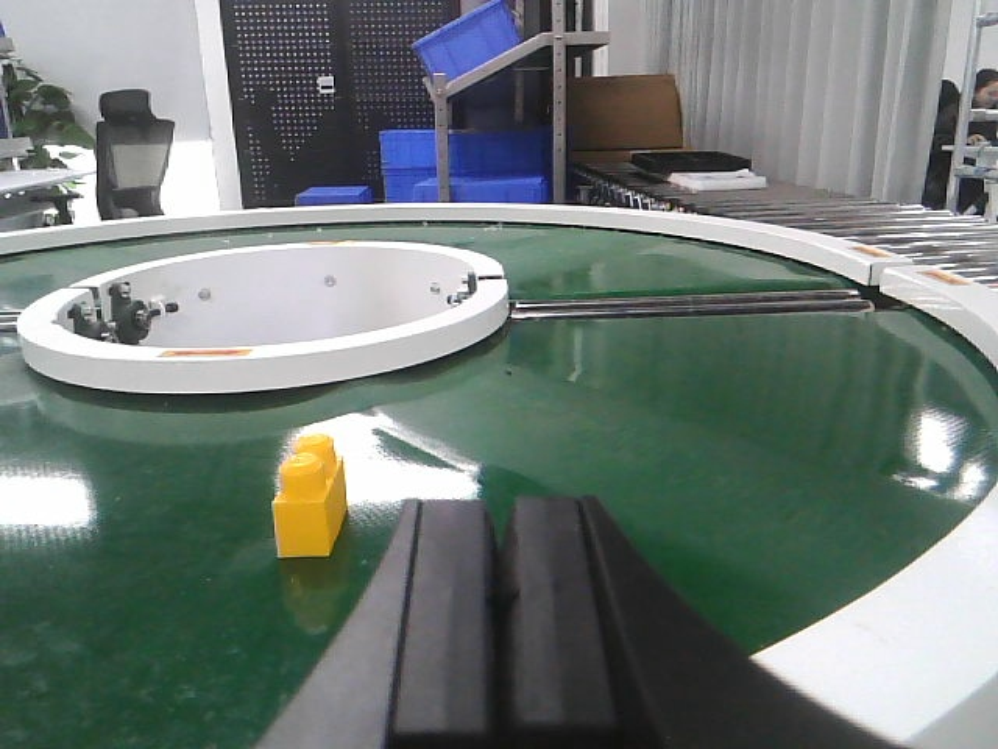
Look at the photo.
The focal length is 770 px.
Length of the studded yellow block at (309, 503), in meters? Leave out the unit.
0.071
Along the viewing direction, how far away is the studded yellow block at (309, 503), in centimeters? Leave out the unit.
44.6
